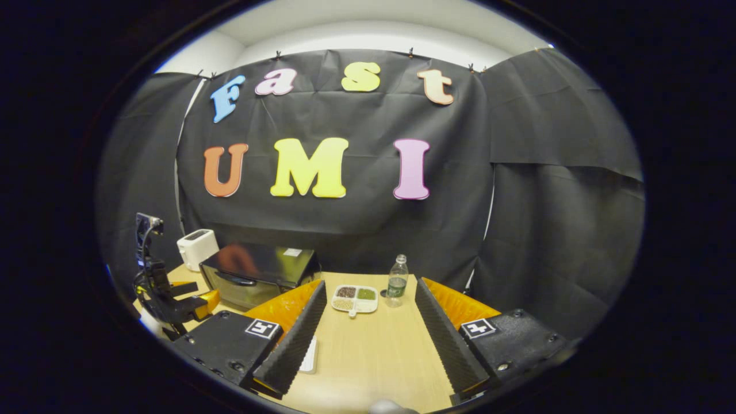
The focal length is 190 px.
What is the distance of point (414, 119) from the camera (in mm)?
721

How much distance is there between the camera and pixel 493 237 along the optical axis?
73.9cm

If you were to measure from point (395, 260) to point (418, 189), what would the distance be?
38.7cm

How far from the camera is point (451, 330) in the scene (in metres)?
0.068

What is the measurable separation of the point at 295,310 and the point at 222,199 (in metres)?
0.912

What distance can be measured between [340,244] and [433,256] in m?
0.453

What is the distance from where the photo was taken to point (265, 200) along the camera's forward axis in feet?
2.419

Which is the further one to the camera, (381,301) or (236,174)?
(236,174)

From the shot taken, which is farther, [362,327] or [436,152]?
[436,152]

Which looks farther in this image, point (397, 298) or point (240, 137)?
point (240, 137)

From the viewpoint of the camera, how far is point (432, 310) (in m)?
0.099

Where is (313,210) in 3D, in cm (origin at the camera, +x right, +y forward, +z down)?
(-24.1, 77.4, 0.0)

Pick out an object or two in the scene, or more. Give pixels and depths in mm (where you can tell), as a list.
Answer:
- divided snack tray (356, 298): 572 mm
- upright water bottle (398, 280)

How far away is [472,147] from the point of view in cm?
74.5

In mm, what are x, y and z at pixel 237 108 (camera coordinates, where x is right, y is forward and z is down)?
(-681, 616, -593)

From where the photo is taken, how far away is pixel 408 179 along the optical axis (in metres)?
0.758

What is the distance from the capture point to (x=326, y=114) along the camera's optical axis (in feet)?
2.305

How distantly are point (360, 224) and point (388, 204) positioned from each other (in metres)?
0.153
